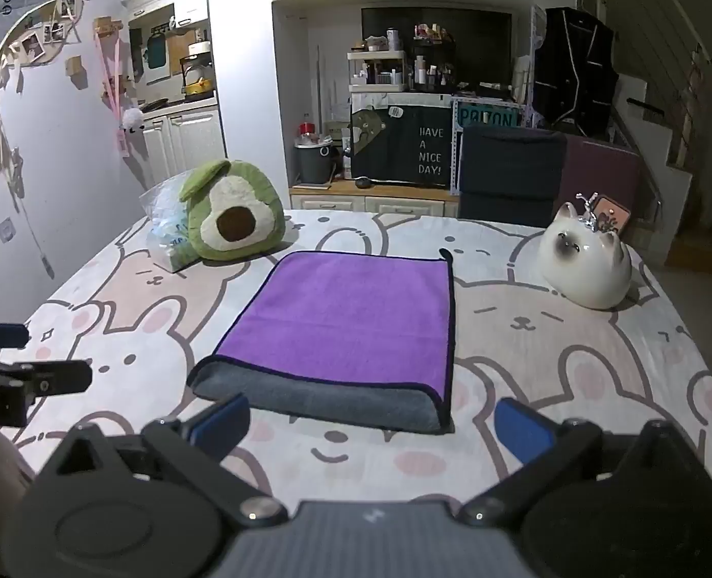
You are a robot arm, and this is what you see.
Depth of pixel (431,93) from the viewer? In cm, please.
195.7 cm
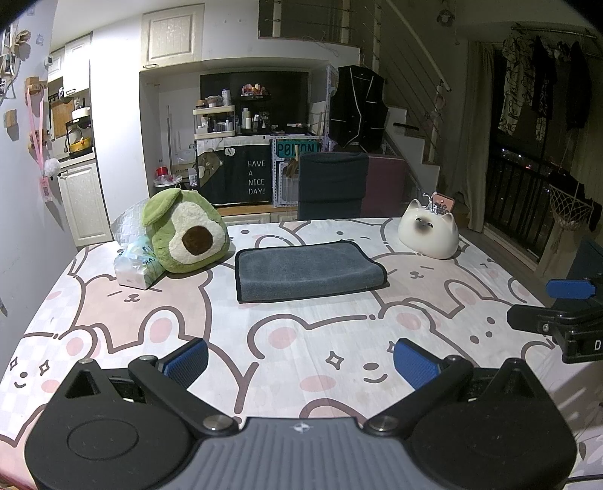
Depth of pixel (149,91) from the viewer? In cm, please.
167.4 cm
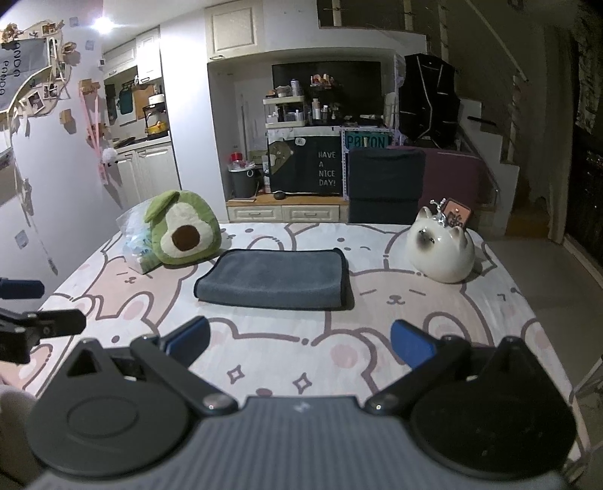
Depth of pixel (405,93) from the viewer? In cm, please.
168.3 cm
